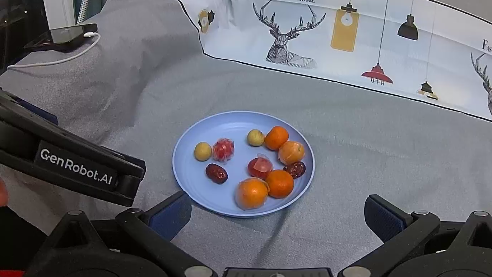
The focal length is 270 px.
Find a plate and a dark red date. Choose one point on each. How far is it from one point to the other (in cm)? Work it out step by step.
Plate: pixel (233, 125), depth ~ 43.1 cm
Dark red date: pixel (215, 172), depth ~ 34.4 cm
Offset across the image ~ 6.4 cm
Depth offset = 43.1 - 34.4 = 8.7 cm
Total distance = sqrt(offset across the image**2 + depth offset**2) = sqrt(6.4**2 + 8.7**2) = 10.8 cm
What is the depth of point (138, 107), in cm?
42.9
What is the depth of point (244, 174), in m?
0.37
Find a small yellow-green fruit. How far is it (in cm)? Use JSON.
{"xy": [203, 151], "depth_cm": 36.7}
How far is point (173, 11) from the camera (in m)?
0.50
